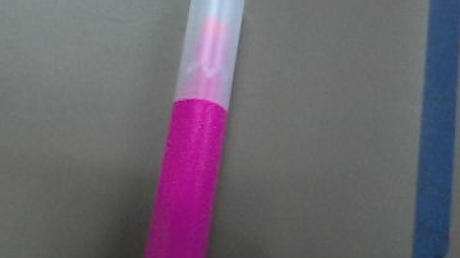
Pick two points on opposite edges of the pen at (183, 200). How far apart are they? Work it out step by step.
Real span ≈ 1.5 cm
Edges: (156, 196), (212, 205)
Span in pixels = √((212 - 156)² + (205 - 196)²) = 57 px
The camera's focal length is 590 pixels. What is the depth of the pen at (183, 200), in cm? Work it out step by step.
Depth = focal length × real span / span in pixels = 590 × 1.5 / 57 = 15.5 cm
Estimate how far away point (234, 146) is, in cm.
17.0
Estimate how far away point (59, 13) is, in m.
0.180
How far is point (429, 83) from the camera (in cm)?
17.5
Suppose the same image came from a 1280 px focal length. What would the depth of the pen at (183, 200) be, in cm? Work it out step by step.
Depth = focal length × real span / span in pixels = 1280 × 1.5 / 57 = 33.7 cm
